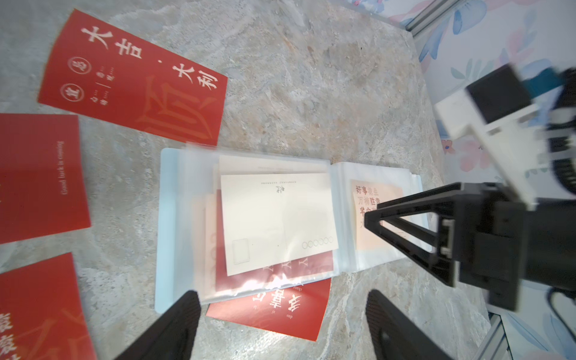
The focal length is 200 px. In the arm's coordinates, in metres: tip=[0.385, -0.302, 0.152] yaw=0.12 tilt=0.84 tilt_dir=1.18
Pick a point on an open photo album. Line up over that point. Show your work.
Open photo album: at (169, 218)
Going straight down, the gripper lands at: (226, 265)
Error right in the image ≈ -0.053 m
Error up in the image ≈ 0.042 m
Image right, in the arm's axes = (cos(yaw), sin(yaw)) = (cos(0.12), sin(0.12)) = (0.993, 0.120)
Image up, in the arm's axes = (-sin(yaw), cos(yaw)) = (-0.120, 0.993)
Move = error right × image right + error up × image up = -0.053 × (0.993, 0.120) + 0.042 × (-0.120, 0.993) = (-0.058, 0.035) m
Goal = tip + move = (0.385, -0.302) + (-0.058, 0.035) = (0.327, -0.267) m
Length of the move = √((-0.058)² + 0.035²) = 0.068 m
Lined up before moving (within 0.02 m)? 0.068 ≥ 0.02, so no
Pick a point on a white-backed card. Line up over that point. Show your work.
White-backed card: at (277, 218)
Going straight down, the gripper lands at: (226, 265)
Error right in the image ≈ 0.054 m
Error up in the image ≈ 0.044 m
Image right, in the arm's axes = (cos(yaw), sin(yaw)) = (cos(0.12), sin(0.12)) = (0.993, 0.120)
Image up, in the arm's axes = (-sin(yaw), cos(yaw)) = (-0.120, 0.993)
Move = error right × image right + error up × image up = 0.054 × (0.993, 0.120) + 0.044 × (-0.120, 0.993) = (0.048, 0.050) m
Goal = tip + move = (0.385, -0.302) + (0.048, 0.050) = (0.433, -0.252) m
Length of the move = √(0.048² + 0.050²) = 0.069 m
Lined up before moving (within 0.02 m)? 0.069 ≥ 0.02, so no
